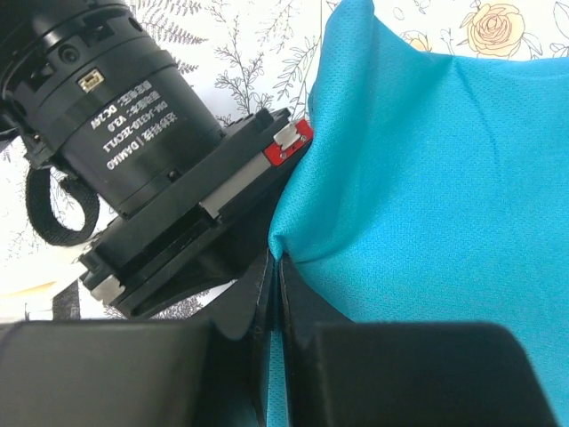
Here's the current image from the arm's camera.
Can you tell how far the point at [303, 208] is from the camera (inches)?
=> The depth is 5.4 in.
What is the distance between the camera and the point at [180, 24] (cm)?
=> Approximately 22.6 cm.
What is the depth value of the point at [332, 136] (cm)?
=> Its depth is about 13.3 cm.
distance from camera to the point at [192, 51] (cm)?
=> It's roughly 22.3 cm from the lens.
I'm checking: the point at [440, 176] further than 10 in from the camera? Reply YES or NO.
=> NO
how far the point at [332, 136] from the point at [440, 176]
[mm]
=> 64 mm
